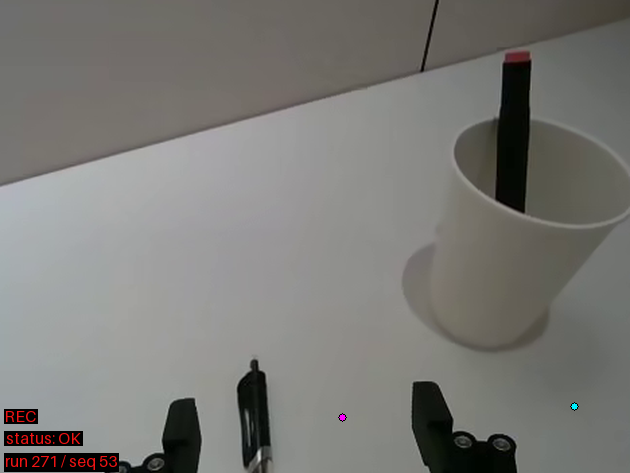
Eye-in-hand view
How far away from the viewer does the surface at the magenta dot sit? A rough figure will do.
0.29 m

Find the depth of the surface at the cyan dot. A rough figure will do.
0.31 m

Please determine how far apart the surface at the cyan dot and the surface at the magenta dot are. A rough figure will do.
0.13 m

